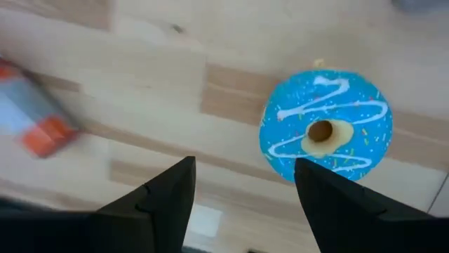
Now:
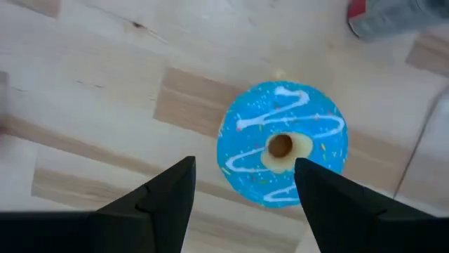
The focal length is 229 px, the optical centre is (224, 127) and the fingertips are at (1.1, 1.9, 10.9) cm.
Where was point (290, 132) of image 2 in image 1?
[330, 119]
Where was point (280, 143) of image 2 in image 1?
[321, 128]
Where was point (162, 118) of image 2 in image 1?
[207, 112]
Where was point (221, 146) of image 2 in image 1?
[263, 135]
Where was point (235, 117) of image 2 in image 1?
[275, 108]
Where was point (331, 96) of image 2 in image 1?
[373, 79]
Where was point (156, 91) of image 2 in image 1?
[199, 87]
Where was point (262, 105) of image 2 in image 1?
[302, 96]
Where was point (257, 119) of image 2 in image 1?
[297, 109]
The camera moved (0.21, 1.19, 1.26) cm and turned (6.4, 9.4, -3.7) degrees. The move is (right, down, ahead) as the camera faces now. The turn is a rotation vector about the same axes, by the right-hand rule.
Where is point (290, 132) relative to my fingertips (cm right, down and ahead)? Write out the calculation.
In image 1: (330, 119)
Lens distortion: small
Without the rotation = (330, 119) rotated by (-6.4, -9.4, 3.7) degrees = (287, 150)
Parallax in y = 150 - 132 = 18 px
Pixels from centre = 150 - 127 = 23 px
Depth = (focal length · move down - pixels from centre · move ahead) / parallax = (229 · 1.19 - 23 · 1.26) / 18 = (272.51 - 28.98) / 18 = 243.53 / 18 = 13.5 cm
Right of the camera = (x - centre x) · depth / focal length = (290 - 224) · 13.5 / 229 = 3.9 cm
Down from the camera = (y - centre y) · depth / focal length = (132 - 127) · 13.5 / 229 = 0.3 cm
Offset = (right, down, depth) - fingertips = (3.9, 0.3, 13.5) - (1.1, 1.9, 10.9) = (2.8, -1.6, 2.6) cm
Is that point where the fingertips would close? no
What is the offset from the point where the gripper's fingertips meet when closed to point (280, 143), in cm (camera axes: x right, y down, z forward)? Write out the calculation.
In image 1: (321, 128)
Lens distortion: small
Without the rotation = (321, 128) rotated by (-6.4, -9.4, 3.7) degrees = (279, 158)
Parallax in y = 158 - 143 = 15 px
Pixels from centre = 158 - 127 = 31 px
Depth = (focal length · move down - pixels from centre · move ahead) / parallax = (229 · 1.19 - 31 · 1.26) / 15 = (272.51 - 39.06) / 15 = 233.45 / 15 = 15.6 cm
Right of the camera = (x - centre x) · depth / focal length = (280 - 224) · 15.6 / 229 = 3.8 cm
Down from the camera = (y - centre y) · depth / focal length = (143 - 127) · 15.6 / 229 = 1.1 cm
Offset = (right, down, depth) - fingertips = (3.8, 1.1, 15.6) - (1.1, 1.9, 10.9) = (2.7, -0.8, 4.7) cm
Is that point where the fingertips would close? no
